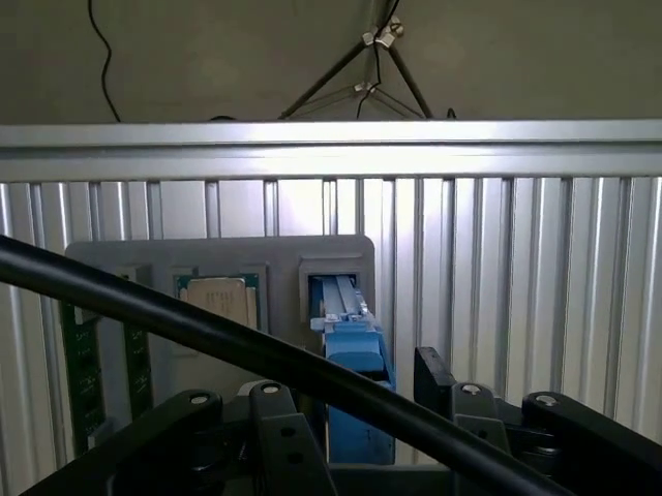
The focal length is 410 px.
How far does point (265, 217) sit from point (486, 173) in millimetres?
152

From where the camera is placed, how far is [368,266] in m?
0.271

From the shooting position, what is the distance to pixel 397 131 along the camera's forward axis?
27.1cm

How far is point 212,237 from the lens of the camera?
0.275 m

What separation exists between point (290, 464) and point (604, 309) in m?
0.292

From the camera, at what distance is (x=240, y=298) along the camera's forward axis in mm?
256

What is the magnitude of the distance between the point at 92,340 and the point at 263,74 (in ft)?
3.131

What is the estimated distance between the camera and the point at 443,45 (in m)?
1.082

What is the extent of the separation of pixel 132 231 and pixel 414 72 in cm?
100.1

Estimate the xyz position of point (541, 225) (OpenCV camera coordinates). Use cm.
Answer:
(14.5, -1.8, 27.8)

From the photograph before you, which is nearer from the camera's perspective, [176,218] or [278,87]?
[176,218]

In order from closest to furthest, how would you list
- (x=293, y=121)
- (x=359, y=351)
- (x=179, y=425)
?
(x=179, y=425)
(x=359, y=351)
(x=293, y=121)

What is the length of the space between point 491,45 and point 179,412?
124.6 cm

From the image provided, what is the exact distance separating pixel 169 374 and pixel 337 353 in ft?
0.687

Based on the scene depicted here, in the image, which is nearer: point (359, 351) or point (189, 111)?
point (359, 351)

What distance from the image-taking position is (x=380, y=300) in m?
0.281

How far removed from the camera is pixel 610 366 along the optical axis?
28.8 cm

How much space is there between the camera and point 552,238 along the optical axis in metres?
0.278

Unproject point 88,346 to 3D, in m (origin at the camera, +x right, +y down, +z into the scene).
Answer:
(-0.160, 0.062, 0.267)

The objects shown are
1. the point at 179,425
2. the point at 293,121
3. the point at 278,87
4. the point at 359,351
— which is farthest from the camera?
the point at 278,87

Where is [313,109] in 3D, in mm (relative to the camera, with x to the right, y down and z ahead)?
(-42, -365, 1032)

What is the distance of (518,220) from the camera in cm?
27.7

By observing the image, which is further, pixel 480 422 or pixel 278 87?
pixel 278 87
